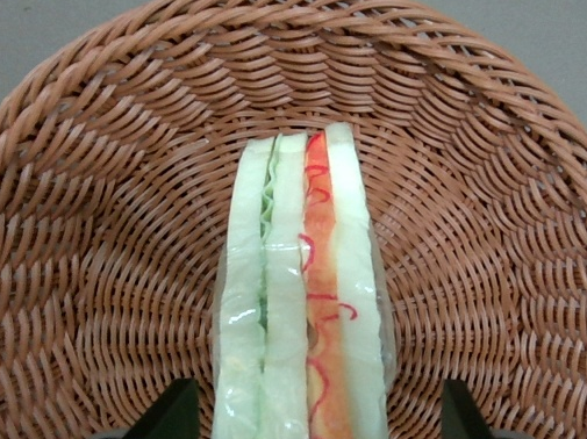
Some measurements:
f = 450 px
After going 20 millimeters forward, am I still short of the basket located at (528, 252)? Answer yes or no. Yes.
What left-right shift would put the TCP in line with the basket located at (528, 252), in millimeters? 94 millimeters right.
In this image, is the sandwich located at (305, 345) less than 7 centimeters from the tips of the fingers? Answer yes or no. Yes.
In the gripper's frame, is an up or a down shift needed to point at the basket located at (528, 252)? Up.
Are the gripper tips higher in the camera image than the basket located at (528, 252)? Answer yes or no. No.
